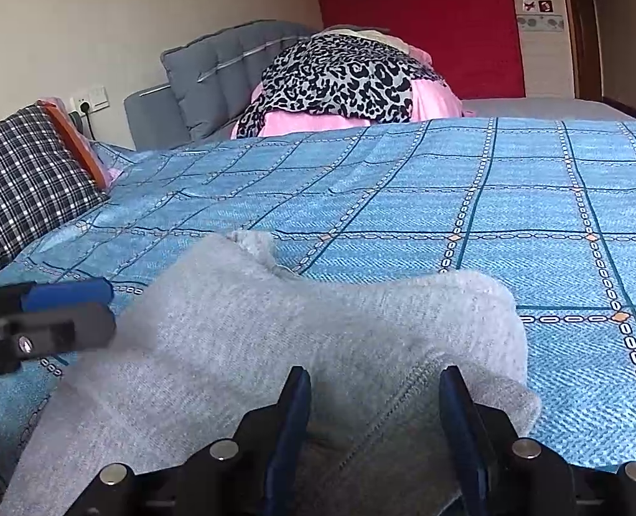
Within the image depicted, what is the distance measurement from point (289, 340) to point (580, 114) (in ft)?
7.165

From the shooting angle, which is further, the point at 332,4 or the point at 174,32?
the point at 332,4

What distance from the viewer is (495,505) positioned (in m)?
0.058

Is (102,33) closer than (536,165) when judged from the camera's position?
No

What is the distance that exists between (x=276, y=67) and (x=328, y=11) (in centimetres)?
231.3

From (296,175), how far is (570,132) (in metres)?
0.488

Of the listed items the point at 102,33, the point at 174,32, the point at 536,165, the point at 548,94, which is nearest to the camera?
the point at 536,165

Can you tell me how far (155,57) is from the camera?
150.4cm

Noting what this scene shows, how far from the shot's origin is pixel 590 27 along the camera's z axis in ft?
11.784

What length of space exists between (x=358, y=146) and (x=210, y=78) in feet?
3.686

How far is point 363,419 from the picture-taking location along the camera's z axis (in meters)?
0.118

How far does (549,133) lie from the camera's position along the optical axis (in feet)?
1.806

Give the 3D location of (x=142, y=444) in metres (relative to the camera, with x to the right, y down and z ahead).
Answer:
(-0.076, 0.076, 0.135)

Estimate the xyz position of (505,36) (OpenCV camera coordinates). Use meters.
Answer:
(1.594, -2.036, 2.722)

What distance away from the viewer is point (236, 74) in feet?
5.474

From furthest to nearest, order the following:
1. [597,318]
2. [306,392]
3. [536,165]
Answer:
[536,165] → [597,318] → [306,392]

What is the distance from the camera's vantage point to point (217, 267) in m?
0.209

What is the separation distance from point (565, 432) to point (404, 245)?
23.6 cm

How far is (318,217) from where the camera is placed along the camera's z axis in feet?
1.468

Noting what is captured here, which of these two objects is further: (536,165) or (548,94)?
(548,94)

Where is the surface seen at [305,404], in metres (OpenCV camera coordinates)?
(-0.004, 0.042, 0.106)

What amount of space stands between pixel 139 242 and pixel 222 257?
0.357 meters

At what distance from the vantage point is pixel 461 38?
288.9cm
